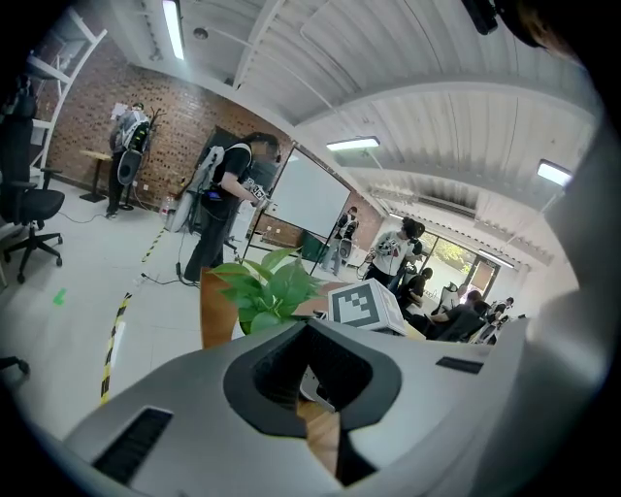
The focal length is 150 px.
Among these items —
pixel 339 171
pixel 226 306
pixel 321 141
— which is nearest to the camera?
pixel 226 306

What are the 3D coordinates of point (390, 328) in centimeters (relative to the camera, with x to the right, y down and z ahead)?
(8.1, 8.1, 12.2)

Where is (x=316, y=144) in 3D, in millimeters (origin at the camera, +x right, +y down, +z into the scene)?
(205, -2461, 3109)

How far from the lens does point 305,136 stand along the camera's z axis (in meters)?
2.885

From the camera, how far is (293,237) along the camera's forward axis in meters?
3.777

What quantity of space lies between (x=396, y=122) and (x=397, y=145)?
1.835ft

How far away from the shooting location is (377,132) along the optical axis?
2.060m

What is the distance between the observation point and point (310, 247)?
369.9 centimetres

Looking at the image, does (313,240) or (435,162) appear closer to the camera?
(435,162)

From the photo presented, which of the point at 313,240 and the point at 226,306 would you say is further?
the point at 313,240

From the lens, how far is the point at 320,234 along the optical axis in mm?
2279

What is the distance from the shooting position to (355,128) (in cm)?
223.5

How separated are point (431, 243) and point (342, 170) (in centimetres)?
362.7

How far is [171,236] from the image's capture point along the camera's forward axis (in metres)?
1.689

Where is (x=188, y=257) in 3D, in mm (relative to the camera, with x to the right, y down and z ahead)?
(-1481, 141, 1524)

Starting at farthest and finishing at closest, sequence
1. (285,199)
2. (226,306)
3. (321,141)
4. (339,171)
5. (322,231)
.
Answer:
(339,171) → (321,141) → (322,231) → (285,199) → (226,306)

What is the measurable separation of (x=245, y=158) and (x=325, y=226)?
1555 mm

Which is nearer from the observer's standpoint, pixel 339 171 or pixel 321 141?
pixel 321 141

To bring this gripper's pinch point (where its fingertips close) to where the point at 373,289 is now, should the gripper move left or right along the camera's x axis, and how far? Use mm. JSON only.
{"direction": "right", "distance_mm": 65}

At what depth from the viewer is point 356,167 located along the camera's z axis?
3.385 m

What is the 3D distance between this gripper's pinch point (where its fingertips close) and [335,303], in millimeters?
67

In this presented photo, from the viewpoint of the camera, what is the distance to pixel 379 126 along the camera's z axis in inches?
74.64

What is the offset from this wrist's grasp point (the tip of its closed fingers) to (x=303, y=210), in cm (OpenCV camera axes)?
(-7.7, -54.6, 184.5)

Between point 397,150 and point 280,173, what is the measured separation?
7.679ft

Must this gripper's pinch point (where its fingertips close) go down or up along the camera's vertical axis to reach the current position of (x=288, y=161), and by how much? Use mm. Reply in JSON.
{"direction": "up", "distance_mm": 1063}

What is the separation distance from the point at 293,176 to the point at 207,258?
1.330 m

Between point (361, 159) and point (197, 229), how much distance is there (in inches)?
154.13
